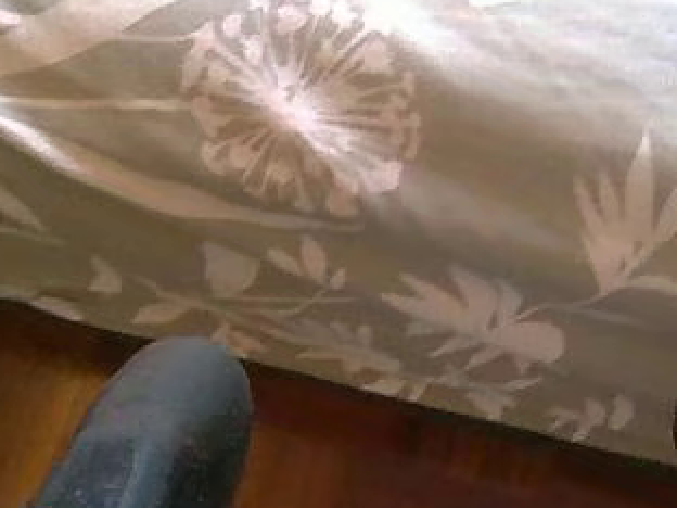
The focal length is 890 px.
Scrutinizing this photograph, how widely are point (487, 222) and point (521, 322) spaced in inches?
2.19

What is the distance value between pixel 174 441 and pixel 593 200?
25.2 cm

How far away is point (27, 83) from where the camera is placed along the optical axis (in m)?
0.34

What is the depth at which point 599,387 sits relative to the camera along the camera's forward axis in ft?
1.23

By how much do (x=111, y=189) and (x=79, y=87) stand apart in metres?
0.04

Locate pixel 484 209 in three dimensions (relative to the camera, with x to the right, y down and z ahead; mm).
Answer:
(52, -16, 315)

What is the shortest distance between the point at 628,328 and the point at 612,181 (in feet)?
0.21

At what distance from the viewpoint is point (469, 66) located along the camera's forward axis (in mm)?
307

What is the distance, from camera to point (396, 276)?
34.9 centimetres

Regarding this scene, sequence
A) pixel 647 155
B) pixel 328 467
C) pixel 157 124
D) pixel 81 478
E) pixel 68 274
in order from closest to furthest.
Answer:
1. pixel 81 478
2. pixel 647 155
3. pixel 157 124
4. pixel 68 274
5. pixel 328 467

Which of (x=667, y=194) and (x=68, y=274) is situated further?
(x=68, y=274)

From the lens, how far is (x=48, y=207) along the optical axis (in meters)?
0.37

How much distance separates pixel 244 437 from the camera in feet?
0.33

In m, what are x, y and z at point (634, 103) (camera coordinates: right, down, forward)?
(0.100, -0.051, 0.296)

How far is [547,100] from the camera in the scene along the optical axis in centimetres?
30.1

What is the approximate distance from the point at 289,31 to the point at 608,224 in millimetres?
131

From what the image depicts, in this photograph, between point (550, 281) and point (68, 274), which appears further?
point (68, 274)

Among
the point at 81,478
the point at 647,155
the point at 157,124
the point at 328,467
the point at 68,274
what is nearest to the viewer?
the point at 81,478

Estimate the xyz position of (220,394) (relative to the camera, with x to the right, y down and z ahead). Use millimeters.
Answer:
(-12, 15, 91)

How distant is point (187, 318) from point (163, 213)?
113 millimetres

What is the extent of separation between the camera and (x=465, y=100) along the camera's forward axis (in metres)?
0.31

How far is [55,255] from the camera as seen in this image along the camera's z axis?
0.42 metres

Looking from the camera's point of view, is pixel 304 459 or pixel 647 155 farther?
pixel 304 459
